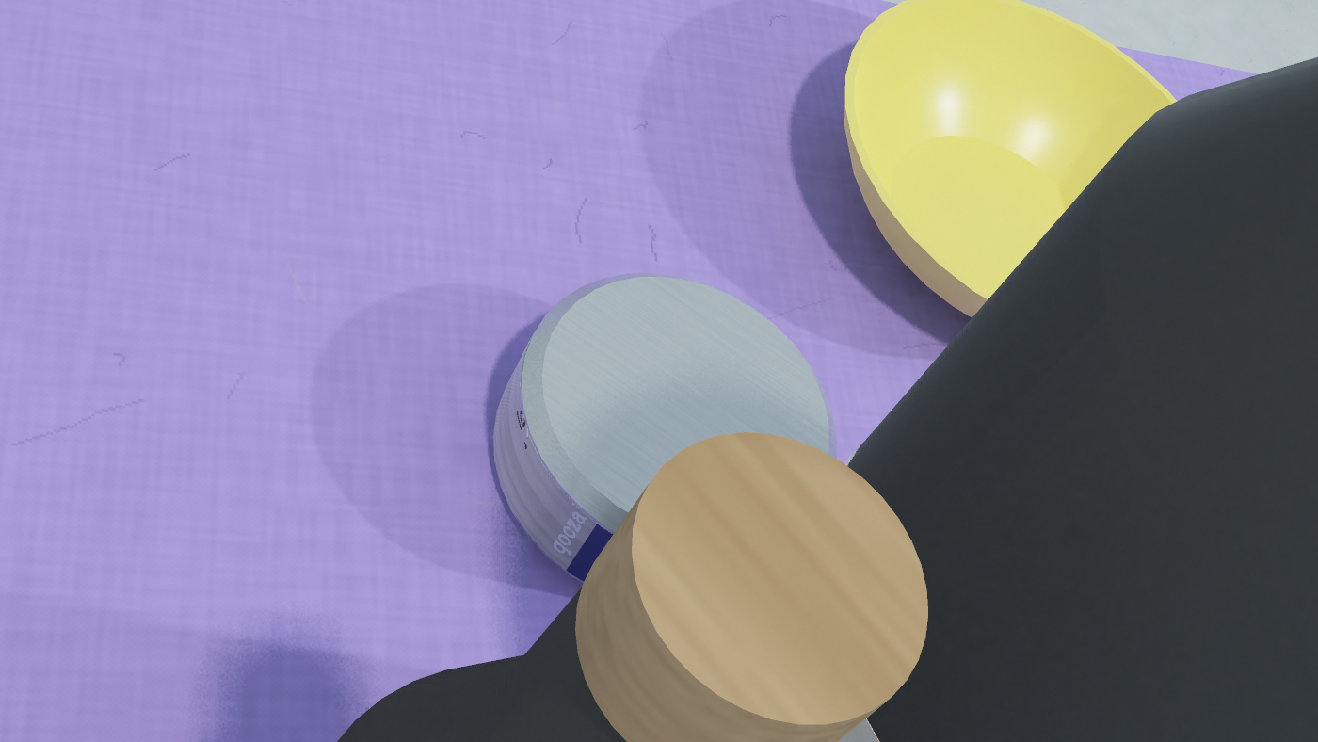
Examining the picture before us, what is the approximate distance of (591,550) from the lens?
397 millimetres

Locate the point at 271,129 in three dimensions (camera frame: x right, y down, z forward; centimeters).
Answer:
(-10.8, -6.7, 45.8)

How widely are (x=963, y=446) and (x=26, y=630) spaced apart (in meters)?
0.235

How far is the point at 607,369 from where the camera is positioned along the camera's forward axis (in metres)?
0.408

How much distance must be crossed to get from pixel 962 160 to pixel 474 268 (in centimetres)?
18.2

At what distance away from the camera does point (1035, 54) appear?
552 millimetres

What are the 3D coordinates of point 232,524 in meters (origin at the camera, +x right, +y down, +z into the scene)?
(-0.101, 0.037, 0.389)

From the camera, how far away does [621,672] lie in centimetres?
15.2

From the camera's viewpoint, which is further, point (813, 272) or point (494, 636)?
point (813, 272)

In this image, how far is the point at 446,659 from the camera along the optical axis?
15.34 inches

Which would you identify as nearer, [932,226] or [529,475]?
[529,475]

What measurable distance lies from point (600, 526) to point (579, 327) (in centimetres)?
5.4

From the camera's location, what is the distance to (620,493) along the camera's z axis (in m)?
0.389

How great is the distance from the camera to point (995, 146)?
1.822ft

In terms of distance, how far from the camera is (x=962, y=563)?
21.2cm

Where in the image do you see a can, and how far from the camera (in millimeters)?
(638,402), 406 millimeters

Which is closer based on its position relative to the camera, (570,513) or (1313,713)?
(1313,713)
